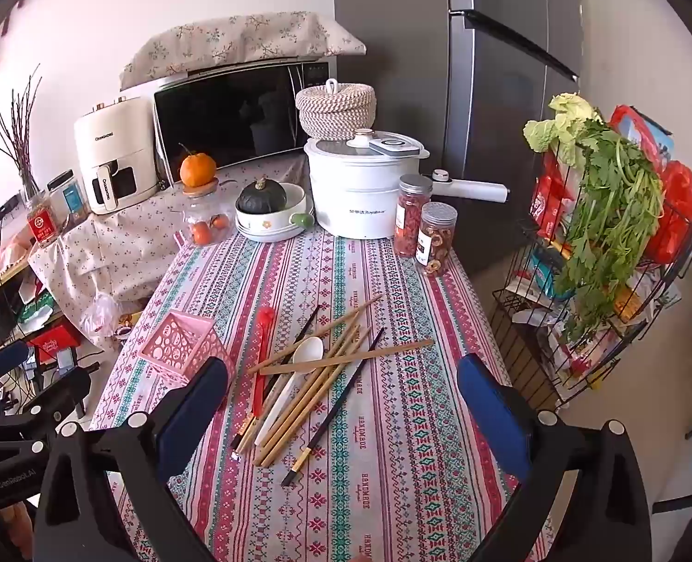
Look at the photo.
dark squash visible - yep
the woven basket at (336, 109) / the spot at (153, 163) distance - 53 centimeters
the tabletop at (394, 460) depth (from camera) - 26 centimeters
estimated depth of the spot at (232, 466) - 25 centimeters
the orange at (198, 169) range from camera - 50 centimeters
